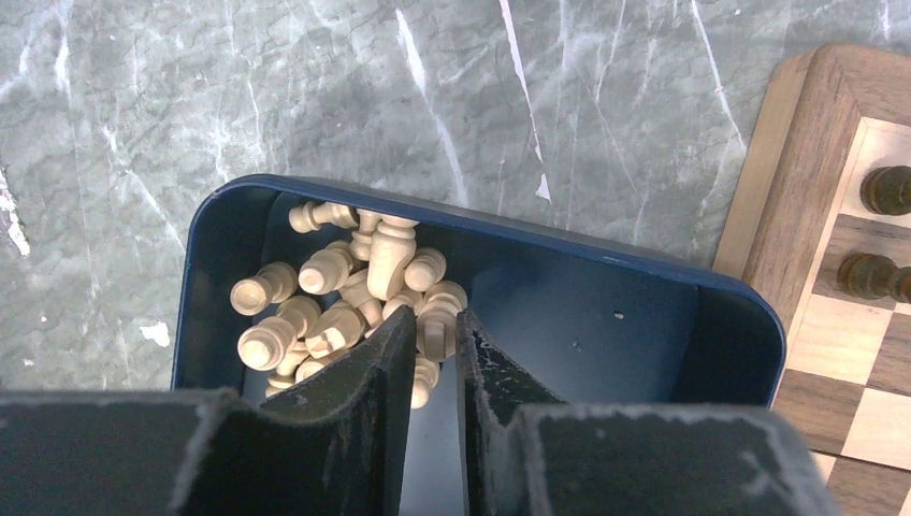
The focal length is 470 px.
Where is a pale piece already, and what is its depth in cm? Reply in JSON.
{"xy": [393, 246], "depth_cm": 16.4}
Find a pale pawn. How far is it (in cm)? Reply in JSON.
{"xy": [308, 215], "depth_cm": 17.9}
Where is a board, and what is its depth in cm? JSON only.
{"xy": [833, 124], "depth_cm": 15.7}
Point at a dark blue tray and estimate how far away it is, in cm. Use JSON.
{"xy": [634, 328], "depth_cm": 19.4}
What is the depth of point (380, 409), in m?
0.080
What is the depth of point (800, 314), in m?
0.168
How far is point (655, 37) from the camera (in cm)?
17.8
